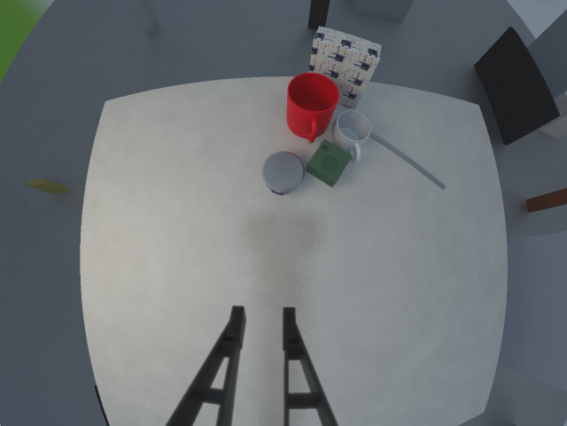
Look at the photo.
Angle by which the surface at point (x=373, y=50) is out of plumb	90°
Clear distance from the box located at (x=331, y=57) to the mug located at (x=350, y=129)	52 millimeters
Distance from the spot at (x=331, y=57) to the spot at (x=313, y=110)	147 millimeters
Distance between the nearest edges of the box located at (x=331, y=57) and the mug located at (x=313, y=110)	21 millimeters
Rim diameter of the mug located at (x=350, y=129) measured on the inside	69 millimeters
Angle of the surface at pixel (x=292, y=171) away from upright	90°
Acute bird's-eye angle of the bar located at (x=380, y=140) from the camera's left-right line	33°
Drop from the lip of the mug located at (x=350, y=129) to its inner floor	65 millimeters
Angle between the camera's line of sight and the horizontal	81°
